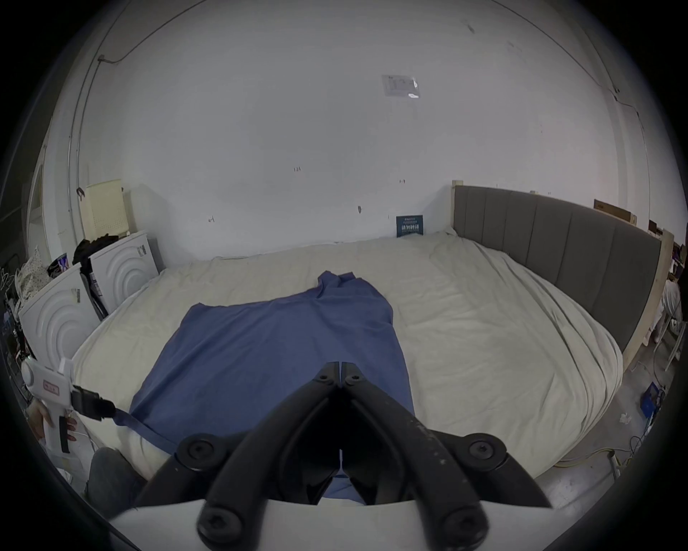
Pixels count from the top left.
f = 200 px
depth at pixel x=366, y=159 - 104.4 centimeters.
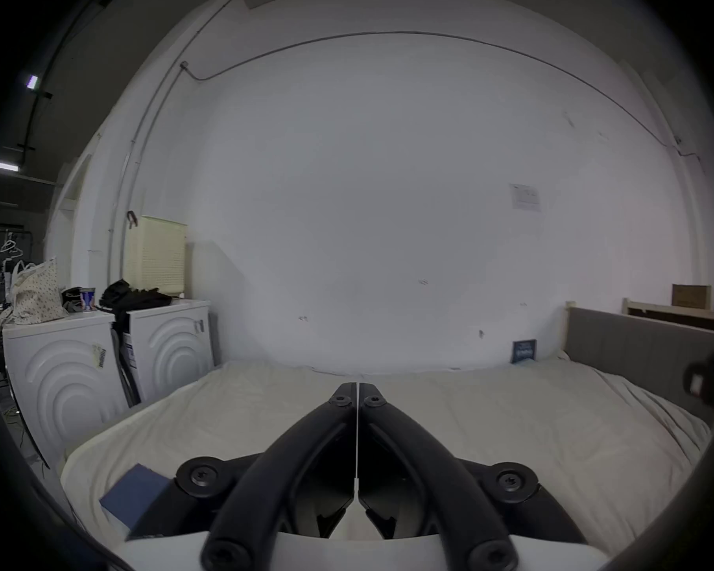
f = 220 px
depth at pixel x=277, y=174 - 119.9 centimeters.
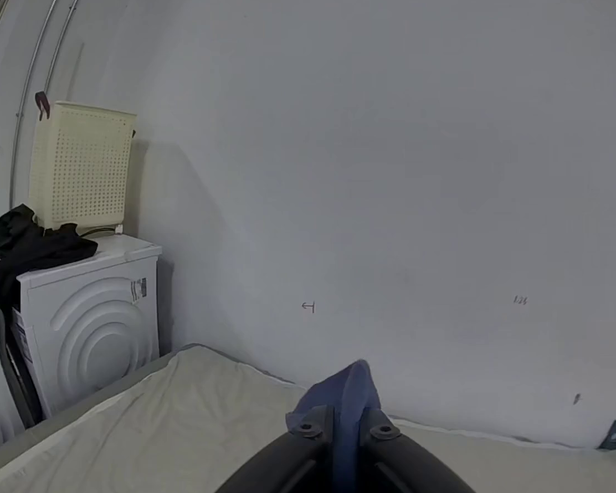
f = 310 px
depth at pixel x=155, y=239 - 127.8 centimeters.
